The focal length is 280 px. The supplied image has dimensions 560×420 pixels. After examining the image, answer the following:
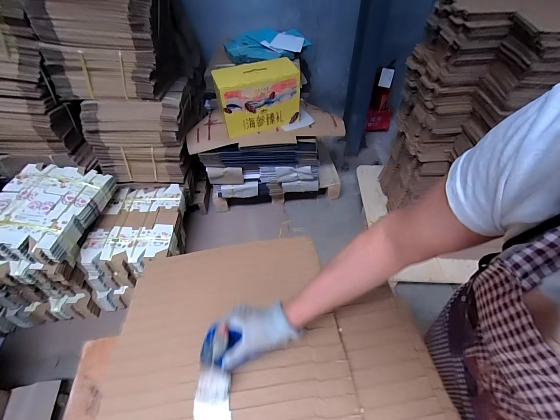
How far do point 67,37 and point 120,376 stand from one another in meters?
1.27

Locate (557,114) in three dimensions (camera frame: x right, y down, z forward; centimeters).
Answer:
(18.6, -6.4, 18.7)

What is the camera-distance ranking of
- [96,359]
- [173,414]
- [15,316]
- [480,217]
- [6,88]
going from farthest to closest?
1. [15,316]
2. [6,88]
3. [96,359]
4. [173,414]
5. [480,217]

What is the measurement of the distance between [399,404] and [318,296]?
23.9 cm

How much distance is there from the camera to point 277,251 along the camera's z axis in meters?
0.69

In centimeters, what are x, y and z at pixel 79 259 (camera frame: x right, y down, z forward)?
(-89.2, 22.1, 124.0)

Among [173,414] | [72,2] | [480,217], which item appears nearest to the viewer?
[480,217]

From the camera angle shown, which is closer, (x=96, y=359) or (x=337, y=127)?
(x=96, y=359)

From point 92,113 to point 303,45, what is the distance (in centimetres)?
130.3

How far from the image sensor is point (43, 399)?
112.1cm

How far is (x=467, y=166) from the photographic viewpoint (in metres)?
0.26

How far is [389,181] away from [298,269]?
1187 mm

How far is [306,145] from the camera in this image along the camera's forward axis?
1482mm

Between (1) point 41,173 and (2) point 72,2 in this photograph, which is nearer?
(2) point 72,2

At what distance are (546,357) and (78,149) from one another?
5.831 feet

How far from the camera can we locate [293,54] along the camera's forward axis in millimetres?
1746

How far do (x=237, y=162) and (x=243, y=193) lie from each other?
227mm

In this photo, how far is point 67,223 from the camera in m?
1.14

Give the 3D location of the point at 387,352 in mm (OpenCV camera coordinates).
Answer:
(201, 267, 521)

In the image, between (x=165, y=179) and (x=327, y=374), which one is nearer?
(x=327, y=374)

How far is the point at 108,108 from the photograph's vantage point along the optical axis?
1278 mm

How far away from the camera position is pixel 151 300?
624mm

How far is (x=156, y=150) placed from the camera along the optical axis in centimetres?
141.5
